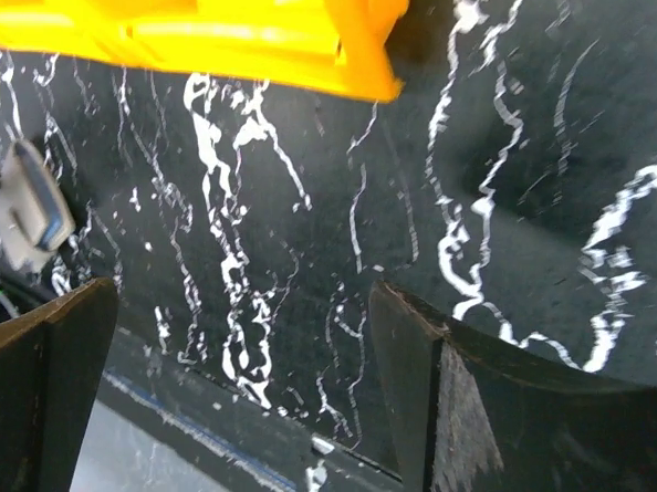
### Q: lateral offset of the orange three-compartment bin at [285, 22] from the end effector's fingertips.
0.6 inches right

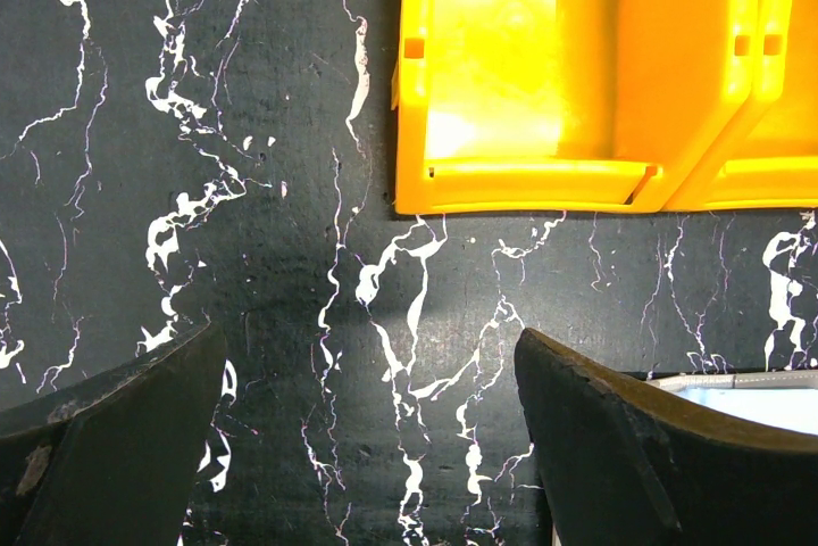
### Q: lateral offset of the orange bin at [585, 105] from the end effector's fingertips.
4.2 inches right

